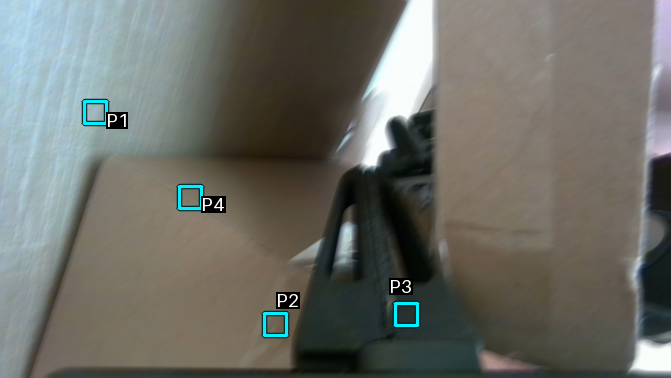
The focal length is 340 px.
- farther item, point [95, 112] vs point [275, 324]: Point [95, 112].
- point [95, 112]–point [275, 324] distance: 11.8 centimetres.
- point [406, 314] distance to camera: 7.2 centimetres.
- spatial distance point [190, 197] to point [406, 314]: 11.1 centimetres.
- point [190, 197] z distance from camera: 14.7 centimetres.
